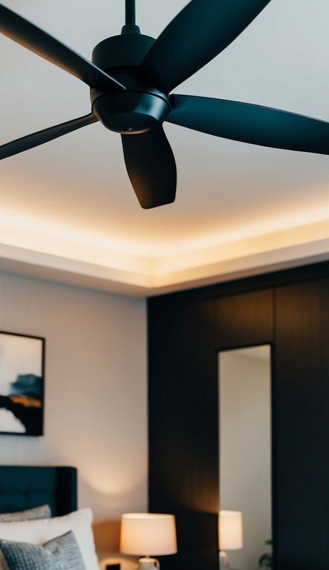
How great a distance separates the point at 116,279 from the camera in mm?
5038

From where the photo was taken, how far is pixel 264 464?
540 cm

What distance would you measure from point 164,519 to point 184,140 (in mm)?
2439

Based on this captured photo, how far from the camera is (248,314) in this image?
495cm

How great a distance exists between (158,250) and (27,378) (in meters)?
1.18

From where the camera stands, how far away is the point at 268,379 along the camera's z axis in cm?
535

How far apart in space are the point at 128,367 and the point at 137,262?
0.68m

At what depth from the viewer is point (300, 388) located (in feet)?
15.1

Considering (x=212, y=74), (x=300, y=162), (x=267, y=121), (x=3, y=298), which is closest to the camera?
(x=267, y=121)

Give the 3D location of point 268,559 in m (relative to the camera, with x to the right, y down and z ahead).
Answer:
(0.66, 1.74, 5.48)

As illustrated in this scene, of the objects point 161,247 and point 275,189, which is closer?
point 275,189

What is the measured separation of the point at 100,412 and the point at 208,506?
85 centimetres

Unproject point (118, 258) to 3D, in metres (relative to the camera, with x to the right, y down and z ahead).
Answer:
(-0.29, -0.17, 5.27)

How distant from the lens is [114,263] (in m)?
5.24

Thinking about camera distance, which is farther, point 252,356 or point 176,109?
point 252,356

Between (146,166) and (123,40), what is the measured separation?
0.49 m

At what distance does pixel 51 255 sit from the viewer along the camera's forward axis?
4.66m

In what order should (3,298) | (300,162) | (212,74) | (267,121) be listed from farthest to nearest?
1. (3,298)
2. (300,162)
3. (212,74)
4. (267,121)

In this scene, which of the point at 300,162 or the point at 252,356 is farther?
the point at 252,356

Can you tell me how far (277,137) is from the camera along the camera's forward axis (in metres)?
2.26

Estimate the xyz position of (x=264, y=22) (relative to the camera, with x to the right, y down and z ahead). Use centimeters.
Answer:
(31, -81, 254)

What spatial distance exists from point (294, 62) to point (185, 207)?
1.65 meters

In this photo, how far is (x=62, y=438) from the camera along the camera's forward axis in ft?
16.3
